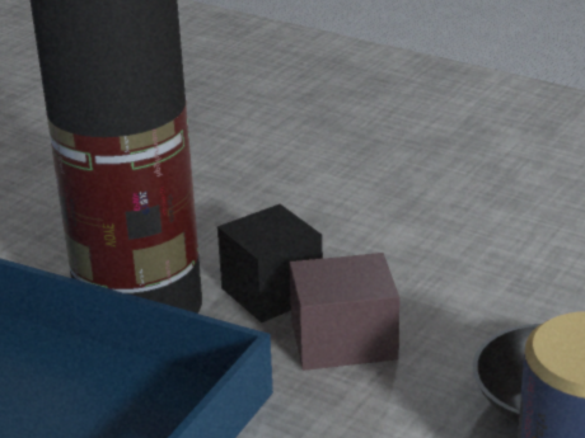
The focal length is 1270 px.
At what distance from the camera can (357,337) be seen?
823mm

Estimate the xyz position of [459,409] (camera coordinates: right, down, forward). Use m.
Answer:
(0.105, 0.119, 0.792)

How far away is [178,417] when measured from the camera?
0.792m

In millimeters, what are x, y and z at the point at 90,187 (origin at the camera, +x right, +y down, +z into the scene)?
(-126, -20, 807)

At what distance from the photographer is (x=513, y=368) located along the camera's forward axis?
810mm

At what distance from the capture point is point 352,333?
32.32 inches

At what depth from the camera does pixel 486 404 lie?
79.5 cm

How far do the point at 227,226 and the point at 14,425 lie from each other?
0.656ft

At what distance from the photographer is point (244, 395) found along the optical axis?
77.5cm

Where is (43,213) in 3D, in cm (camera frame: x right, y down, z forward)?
(-19.5, -0.4, 101.5)

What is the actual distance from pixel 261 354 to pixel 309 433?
5.6 centimetres

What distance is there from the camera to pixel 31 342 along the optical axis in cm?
86.4

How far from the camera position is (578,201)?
100.6 cm

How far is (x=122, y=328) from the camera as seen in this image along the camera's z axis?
33.17 inches
